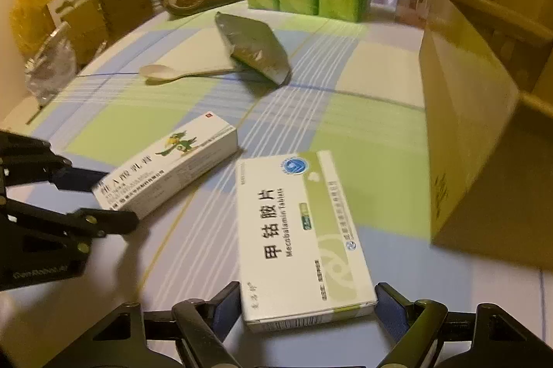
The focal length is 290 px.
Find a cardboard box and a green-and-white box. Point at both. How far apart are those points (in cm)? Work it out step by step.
Cardboard box: at (523, 119), depth ≈ 9.9 cm
Green-and-white box: at (304, 269), depth ≈ 13.4 cm
Offset across the image ≈ 12.0 cm
Depth offset = 13.4 - 9.9 = 3.5 cm
Distance = √(offset across the image² + depth offset²) = √(12.0² + 3.5²) = 12.5 cm
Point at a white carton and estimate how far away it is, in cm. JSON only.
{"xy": [151, 176], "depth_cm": 19.0}
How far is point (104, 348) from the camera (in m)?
0.054
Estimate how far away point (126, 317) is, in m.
0.072
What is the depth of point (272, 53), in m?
0.302
